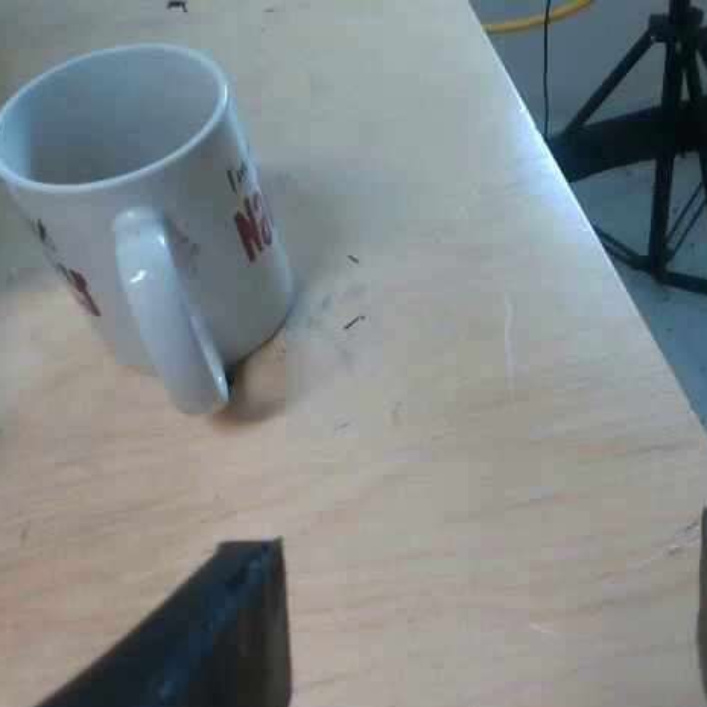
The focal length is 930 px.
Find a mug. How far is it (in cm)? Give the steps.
Pixel: (251, 265)
Endpoints: (70, 61), (253, 351)
Apparent span = sqrt((253 - 70)^2 + (351 - 61)^2) = 343 px
Real span ≈ 12.1 cm
Distance from the camera = focal length * real span / apparent span = 930 * 12.1 / 343 = 32.8 cm
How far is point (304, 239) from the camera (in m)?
0.41
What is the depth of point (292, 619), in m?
0.29
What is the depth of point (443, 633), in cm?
28.7
